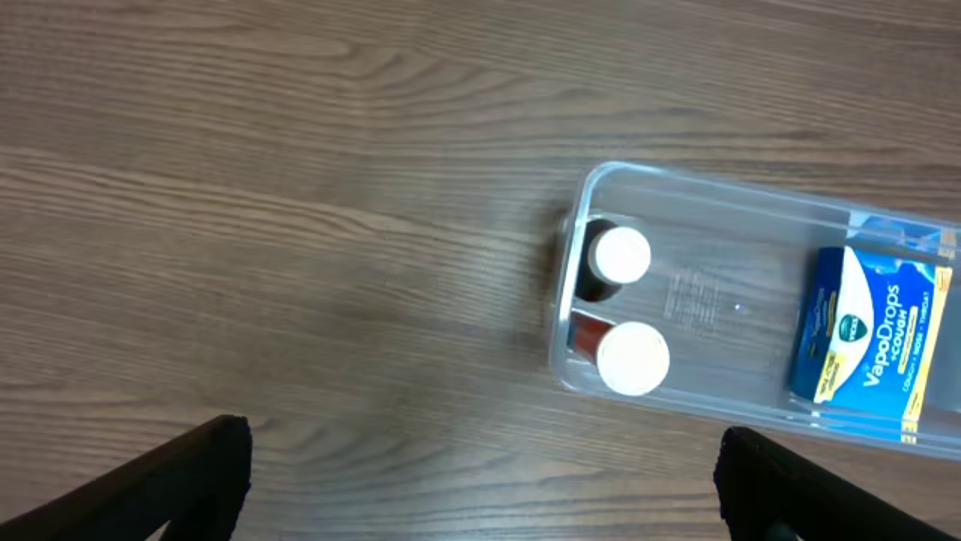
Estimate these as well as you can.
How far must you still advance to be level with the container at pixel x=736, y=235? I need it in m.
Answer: 0.280 m.
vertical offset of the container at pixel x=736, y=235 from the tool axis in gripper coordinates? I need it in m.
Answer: Down by 0.068 m.
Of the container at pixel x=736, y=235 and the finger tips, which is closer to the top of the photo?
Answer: The container at pixel x=736, y=235.
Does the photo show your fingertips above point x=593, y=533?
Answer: Yes.
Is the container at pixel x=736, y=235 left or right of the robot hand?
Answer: Right.
